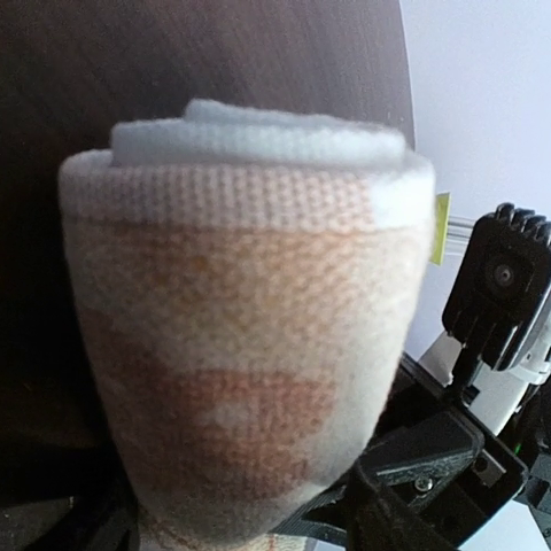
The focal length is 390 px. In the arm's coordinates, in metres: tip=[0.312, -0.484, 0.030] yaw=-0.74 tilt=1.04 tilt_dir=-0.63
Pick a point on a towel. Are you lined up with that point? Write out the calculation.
Towel: at (248, 246)
Where the gripper would land, going straight down: (169, 454)
Gap right in the image ≈ -0.022 m (measured parallel to the ground, though from here the point appears right of the landing spot)
Gap up in the image ≈ 0.071 m
Image right, in the arm's axes = (cos(yaw), sin(yaw)) = (cos(-0.74), sin(-0.74)) = (0.738, -0.674)
Image up, in the arm's axes = (-sin(yaw), cos(yaw)) = (0.674, 0.738)
Move = gap right × image right + gap up × image up = -0.022 × (0.738, -0.674) + 0.071 × (0.674, 0.738) = (0.032, 0.067) m
Target = tip + move = (0.312, -0.484) + (0.032, 0.067) = (0.344, -0.417) m
Length of the move = √(0.032² + 0.067²) = 0.074 m
Lined up (within 0.02 m)? 0.074 ≥ 0.02, so no
